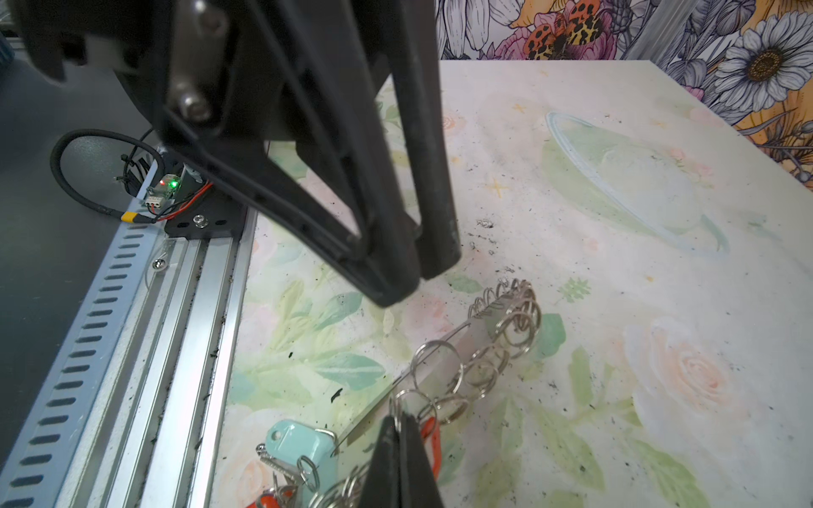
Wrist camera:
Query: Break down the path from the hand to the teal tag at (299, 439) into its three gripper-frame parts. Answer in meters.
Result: 0.066 to the left, 0.099 down and 0.065 forward
